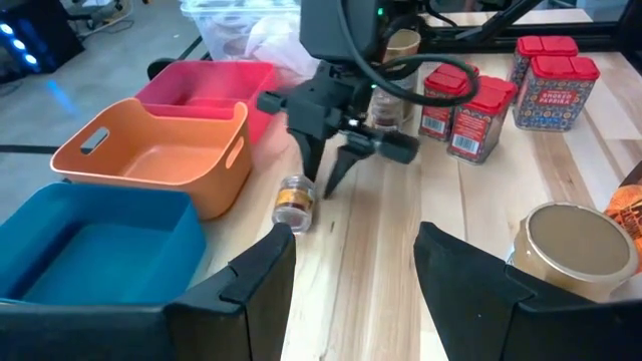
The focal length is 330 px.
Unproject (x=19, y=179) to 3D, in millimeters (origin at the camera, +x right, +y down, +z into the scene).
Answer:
(-1777, -22, 1881)

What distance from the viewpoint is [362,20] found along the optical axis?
231 millimetres

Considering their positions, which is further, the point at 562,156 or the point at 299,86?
the point at 562,156

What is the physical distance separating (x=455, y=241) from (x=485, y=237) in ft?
0.900

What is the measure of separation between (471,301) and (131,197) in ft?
1.178

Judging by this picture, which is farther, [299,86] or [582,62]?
[582,62]

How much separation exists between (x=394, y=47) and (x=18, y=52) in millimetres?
3786

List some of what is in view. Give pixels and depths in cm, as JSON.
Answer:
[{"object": "orange tray", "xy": [150, 155], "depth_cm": 47.1}]

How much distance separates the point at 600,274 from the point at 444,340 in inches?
6.17

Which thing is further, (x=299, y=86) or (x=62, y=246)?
(x=62, y=246)

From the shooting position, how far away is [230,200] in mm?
380

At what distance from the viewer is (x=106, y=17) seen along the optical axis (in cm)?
357.3

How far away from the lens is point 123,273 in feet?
1.125

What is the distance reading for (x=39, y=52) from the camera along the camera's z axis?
2.880m

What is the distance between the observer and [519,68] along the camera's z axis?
0.437 m

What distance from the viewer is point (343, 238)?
34.6 cm

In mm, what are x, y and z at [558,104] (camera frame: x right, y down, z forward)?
(294, -99, 403)

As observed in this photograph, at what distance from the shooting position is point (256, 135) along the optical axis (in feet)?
1.535
